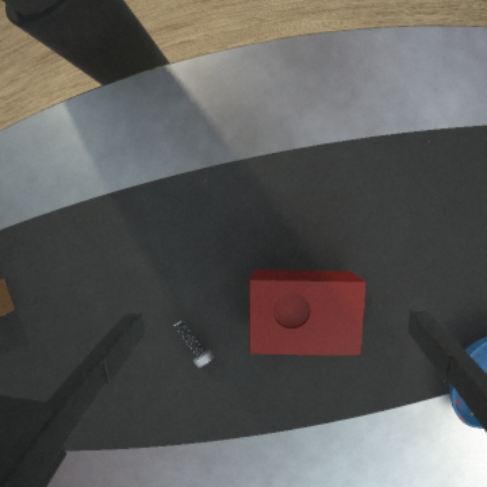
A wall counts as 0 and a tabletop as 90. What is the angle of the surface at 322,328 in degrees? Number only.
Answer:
90
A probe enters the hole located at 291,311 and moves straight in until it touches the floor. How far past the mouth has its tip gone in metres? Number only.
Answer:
0.004
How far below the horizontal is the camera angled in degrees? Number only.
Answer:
84
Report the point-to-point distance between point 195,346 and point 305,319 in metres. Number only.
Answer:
0.088
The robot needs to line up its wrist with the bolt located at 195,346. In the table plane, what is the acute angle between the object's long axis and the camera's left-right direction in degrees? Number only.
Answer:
56
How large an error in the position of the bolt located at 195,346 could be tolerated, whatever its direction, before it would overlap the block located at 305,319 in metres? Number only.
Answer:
0.033
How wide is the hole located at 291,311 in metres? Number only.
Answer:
0.022
